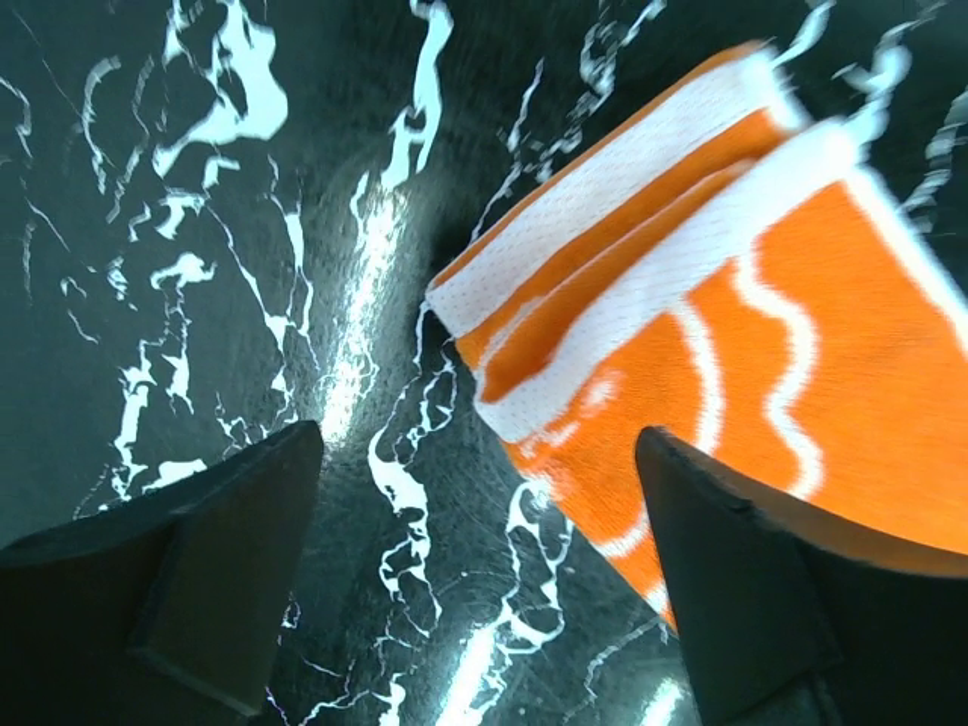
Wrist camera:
Operator: Quick one: is the towel at <717, 280> leftward of the tool tip? (yes/no)
Robot: No.
Operator: Along the tool's pointing axis, how far past the tip is the towel at <717, 280>?
Robot: Approximately 43 mm.
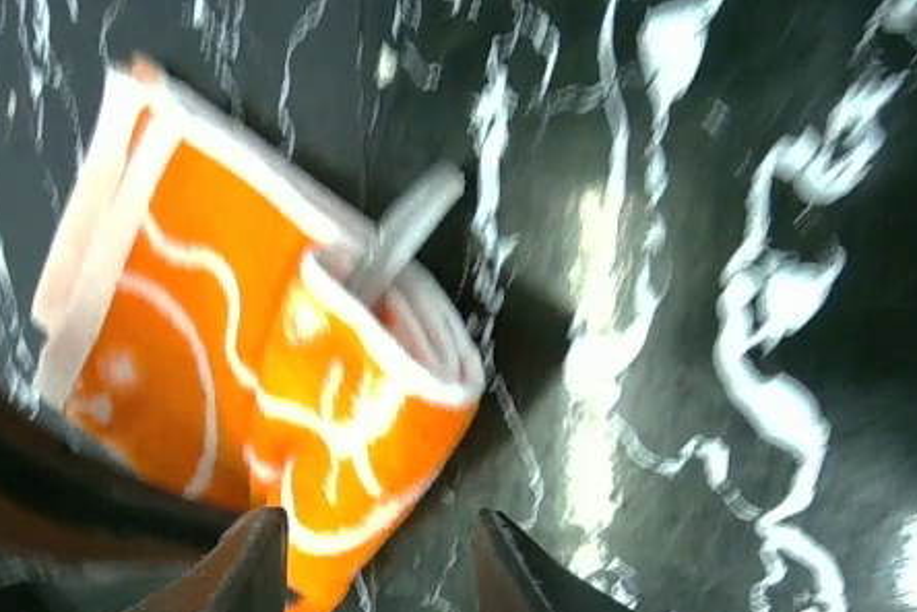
Operator: Quick one: is the orange towel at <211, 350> leftward of the tool tip? (yes/no)
Robot: Yes.
Operator: Along the tool's pointing axis, how far past the tip is the orange towel?
Robot: Approximately 116 mm.
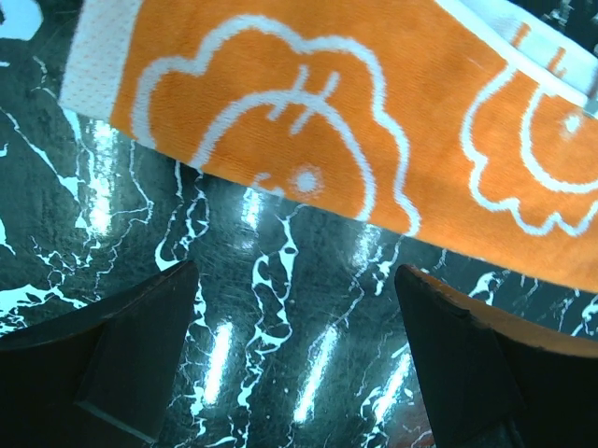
Operator: Quick one: is the towel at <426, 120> leftward of the tool tip? (yes/no)
Robot: No.
Operator: Along the tool's pointing axis, how far past the tip is the towel?
Robot: Approximately 82 mm.
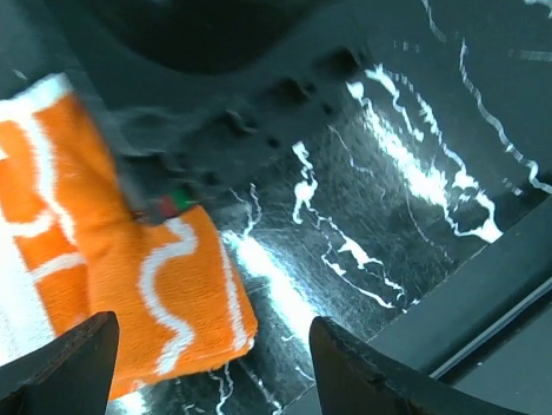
Operator: Quick one: is the towel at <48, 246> leftward of the tool tip? (yes/no)
Robot: Yes.
Operator: Along the tool's pointing axis, how far past the tip is the towel?
Robot: Approximately 56 mm.
